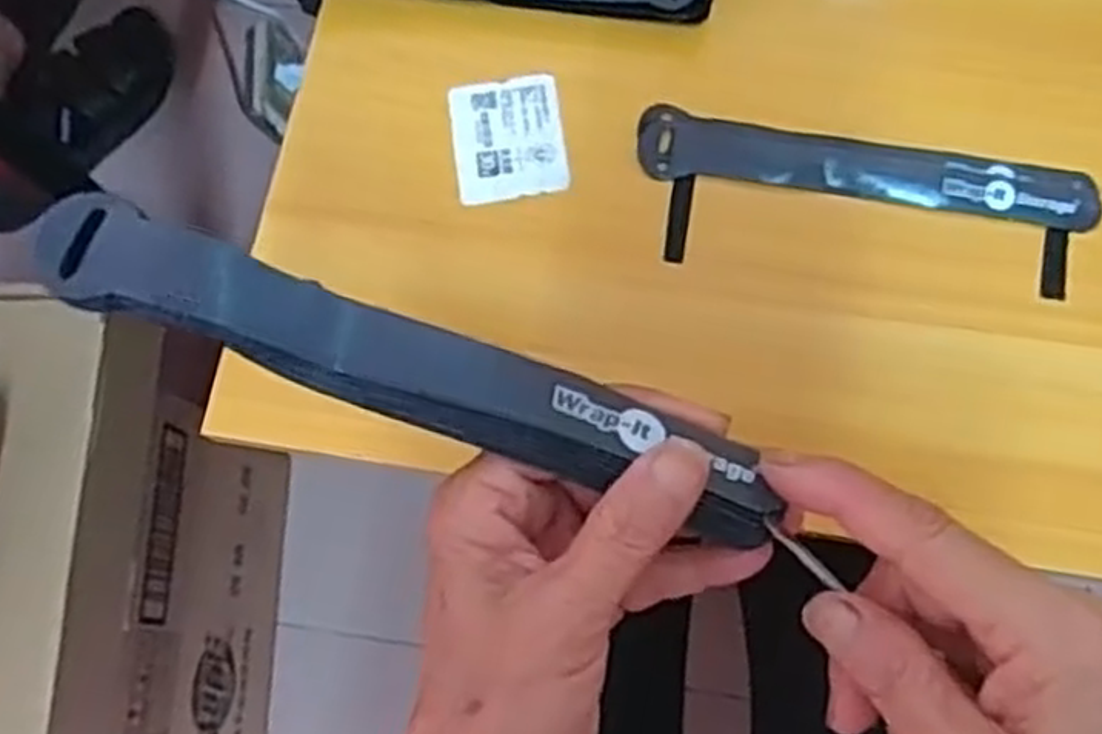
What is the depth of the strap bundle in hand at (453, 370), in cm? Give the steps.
Endpoints: (34, 229), (781, 516)
Actual size ≈ 19.7 cm
Size in the image = √((781 - 34)² + (516 - 229)²) = 800 px
Focal length ≈ 1070 px
Depth = focal length · actual size / size in the image = 1070 · 19.7 / 800 = 26.3 cm
